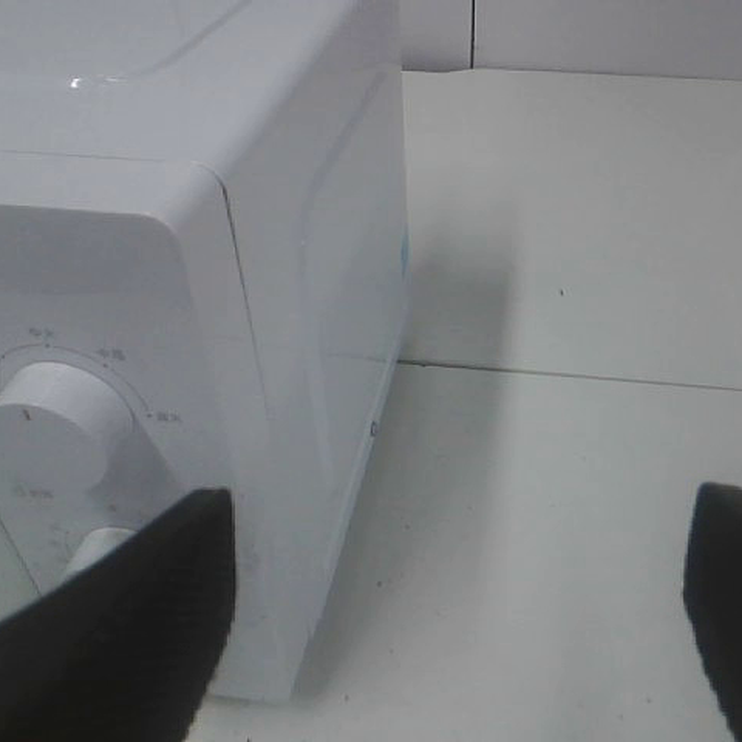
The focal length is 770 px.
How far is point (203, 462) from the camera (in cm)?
24.6
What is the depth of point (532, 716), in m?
0.350
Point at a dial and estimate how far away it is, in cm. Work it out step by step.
Position in the image: (57, 425)
Endpoints: (1, 391), (112, 462)
Apparent span = √((112 - 1)² + (462 - 391)²) = 132 px
Real span ≈ 3.6 cm
Distance from the camera = focal length × real span / apparent span = 770 × 3.6 / 132 = 21.0 cm
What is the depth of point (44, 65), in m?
0.271
